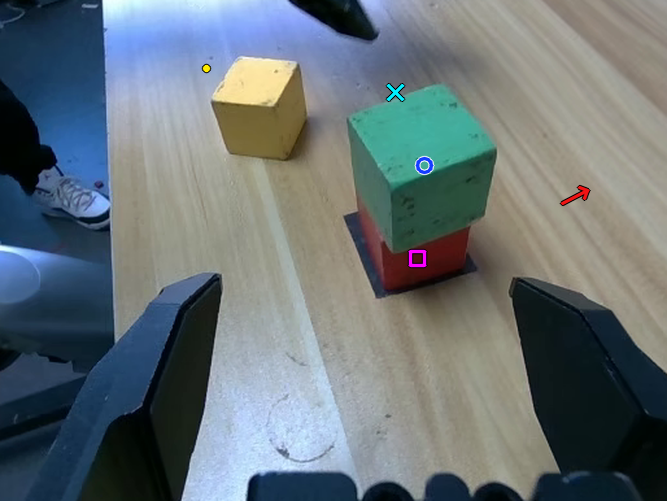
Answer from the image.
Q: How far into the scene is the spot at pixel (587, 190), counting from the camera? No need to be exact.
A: Its depth is about 26 centimetres.
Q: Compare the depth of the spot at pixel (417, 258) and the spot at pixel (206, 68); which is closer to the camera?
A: Closer: the spot at pixel (417, 258)
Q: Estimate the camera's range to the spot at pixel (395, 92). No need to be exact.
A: Roughly 33 centimetres from the viewpoint.
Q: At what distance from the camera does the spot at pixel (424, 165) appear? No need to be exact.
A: The camera is 18 centimetres from the spot at pixel (424, 165).
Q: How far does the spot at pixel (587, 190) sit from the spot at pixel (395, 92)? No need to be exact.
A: Roughly 13 centimetres.
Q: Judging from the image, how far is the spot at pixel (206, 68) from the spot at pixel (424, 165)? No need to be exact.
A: 26 centimetres
